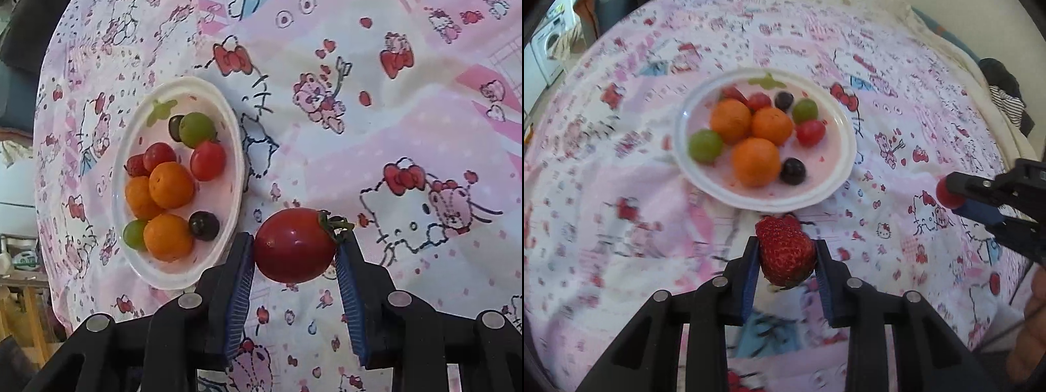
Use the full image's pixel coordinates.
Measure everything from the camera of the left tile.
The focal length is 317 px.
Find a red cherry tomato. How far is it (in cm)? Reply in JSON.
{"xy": [294, 245], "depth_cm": 11.5}
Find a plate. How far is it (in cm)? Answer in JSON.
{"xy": [233, 147], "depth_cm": 23.7}
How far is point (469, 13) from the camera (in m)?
0.152
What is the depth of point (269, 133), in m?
0.238
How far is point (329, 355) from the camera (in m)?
0.170
